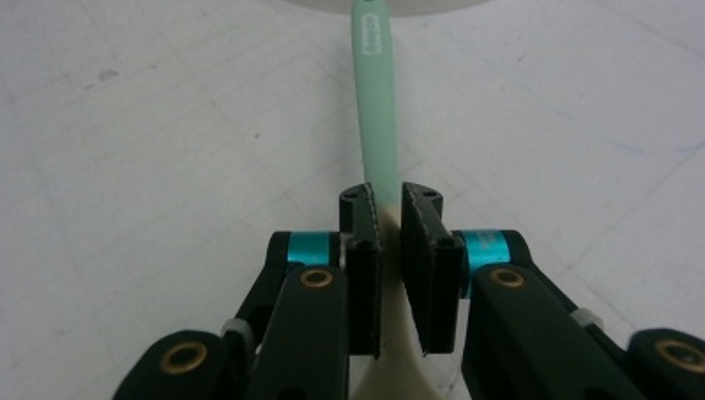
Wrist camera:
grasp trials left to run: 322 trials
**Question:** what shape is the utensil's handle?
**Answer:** long and narrow

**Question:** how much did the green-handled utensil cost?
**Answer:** can't tell from the photo

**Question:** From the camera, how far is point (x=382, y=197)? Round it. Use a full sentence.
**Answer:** The depth of point (x=382, y=197) is 11cm.

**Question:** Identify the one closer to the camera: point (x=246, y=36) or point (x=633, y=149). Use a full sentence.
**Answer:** Comparing point (x=246, y=36) and point (x=633, y=149), the smaller distance from the camera belongs to point (x=633, y=149).

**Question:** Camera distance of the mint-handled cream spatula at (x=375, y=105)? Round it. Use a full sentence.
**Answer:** The estimated depth of the mint-handled cream spatula at (x=375, y=105) from the camera is 13cm.

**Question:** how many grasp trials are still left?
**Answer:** There are 322 trials left.

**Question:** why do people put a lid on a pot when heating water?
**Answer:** It keeps the heat in, so the water boils faster.

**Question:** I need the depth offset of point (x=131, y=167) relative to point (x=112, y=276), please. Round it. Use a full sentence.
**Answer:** Point (x=131, y=167) is more remote from the camera than point (x=112, y=276) by 2cm.

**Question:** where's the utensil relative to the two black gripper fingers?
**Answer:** It's between the two black fingers.

